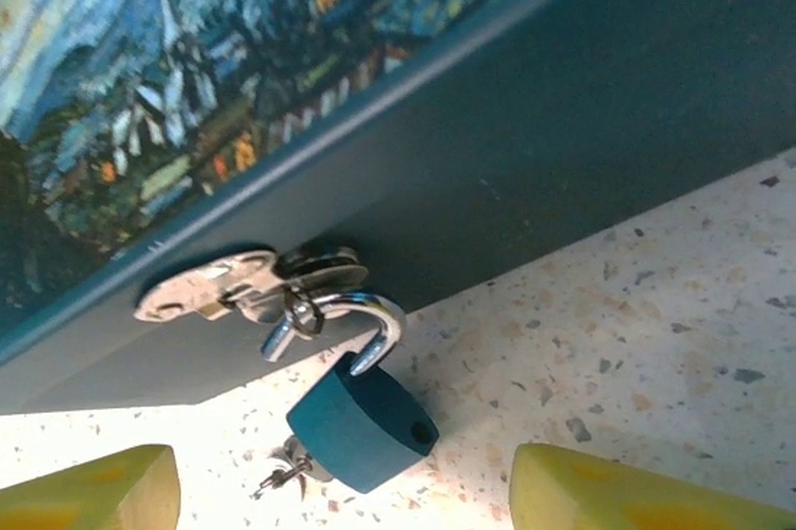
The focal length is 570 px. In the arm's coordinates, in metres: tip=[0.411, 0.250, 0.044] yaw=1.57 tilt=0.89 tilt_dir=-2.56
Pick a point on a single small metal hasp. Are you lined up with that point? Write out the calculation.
Single small metal hasp: pixel (206, 291)
Going straight down, the gripper lands at: (384, 465)
Offset right in the picture ≈ 0.001 m
Offset up in the picture ≈ 0.025 m
Picture right, in the arm's axes = (cos(yaw), sin(yaw)) = (cos(1.57), sin(1.57)) = (0.001, 1.000)
Picture up, in the arm's axes = (-sin(yaw), cos(yaw)) = (-1.000, 0.001)
Move = offset right × picture right + offset up × picture up = 0.001 × (0.001, 1.000) + 0.025 × (-1.000, 0.001) = (-0.025, 0.001) m
Target = tip + move = (0.411, 0.250) + (-0.025, 0.001) = (0.386, 0.251) m
Distance to move = √((-0.025)² + 0.001²) = 0.025 m
Lined up (within 0.02 m)? 0.025 ≥ 0.02, so no
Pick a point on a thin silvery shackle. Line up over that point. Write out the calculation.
Thin silvery shackle: pixel (392, 322)
Going straight down, the gripper lands at: (384, 465)
Offset right in the picture ≈ 0.011 m
Offset up in the picture ≈ 0.024 m
Picture right, in the arm's axes = (cos(yaw), sin(yaw)) = (cos(1.57), sin(1.57)) = (0.001, 1.000)
Picture up, in the arm's axes = (-sin(yaw), cos(yaw)) = (-1.000, 0.001)
Move = offset right × picture right + offset up × picture up = 0.011 × (0.001, 1.000) + 0.024 × (-1.000, 0.001) = (-0.024, 0.011) m
Target = tip + move = (0.411, 0.250) + (-0.024, 0.011) = (0.387, 0.261) m
Distance to move = √((-0.024)² + 0.011²) = 0.026 m
Already lined up (within 0.02 m)? 0.026 ≥ 0.02, so no
